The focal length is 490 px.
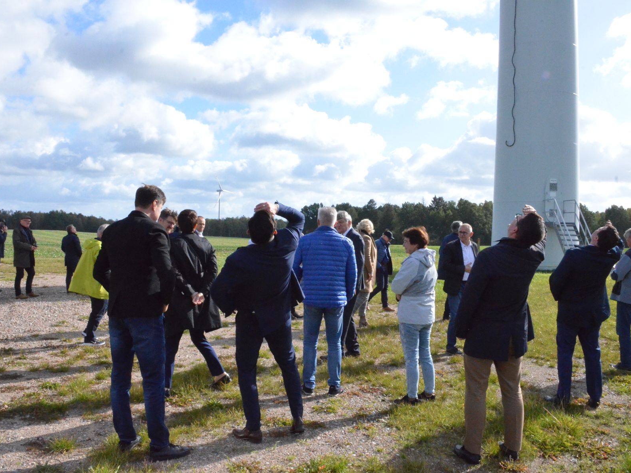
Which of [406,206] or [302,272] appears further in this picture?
[406,206]

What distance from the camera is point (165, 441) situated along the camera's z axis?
4.12 metres

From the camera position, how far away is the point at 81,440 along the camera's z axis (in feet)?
14.7

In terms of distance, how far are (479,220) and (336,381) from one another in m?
71.2

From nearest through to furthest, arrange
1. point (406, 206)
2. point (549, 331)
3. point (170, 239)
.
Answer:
1. point (170, 239)
2. point (549, 331)
3. point (406, 206)

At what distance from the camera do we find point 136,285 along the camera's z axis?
3.96 metres

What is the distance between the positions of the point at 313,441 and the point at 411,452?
90cm

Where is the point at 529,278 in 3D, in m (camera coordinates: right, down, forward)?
(1.81, 0.36, 4.20)

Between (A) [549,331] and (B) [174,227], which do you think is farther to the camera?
(A) [549,331]

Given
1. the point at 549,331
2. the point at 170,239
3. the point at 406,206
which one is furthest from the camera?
the point at 406,206

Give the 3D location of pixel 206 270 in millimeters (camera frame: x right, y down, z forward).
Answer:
(-1297, 401, 5806)

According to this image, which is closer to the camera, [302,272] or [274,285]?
[274,285]

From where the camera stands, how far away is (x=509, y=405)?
4.19 meters

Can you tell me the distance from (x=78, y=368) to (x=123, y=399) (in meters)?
3.22

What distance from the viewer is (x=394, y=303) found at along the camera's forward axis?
1367cm

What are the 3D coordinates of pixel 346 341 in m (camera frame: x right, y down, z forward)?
(0.48, 1.67, 7.76)

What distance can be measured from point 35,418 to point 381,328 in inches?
258

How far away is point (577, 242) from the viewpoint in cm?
2154

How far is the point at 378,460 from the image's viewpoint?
428 centimetres

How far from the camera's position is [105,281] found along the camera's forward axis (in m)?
4.50

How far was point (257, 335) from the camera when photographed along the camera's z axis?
4.42m

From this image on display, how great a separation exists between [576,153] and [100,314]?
20703 mm

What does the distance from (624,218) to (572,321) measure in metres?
73.3
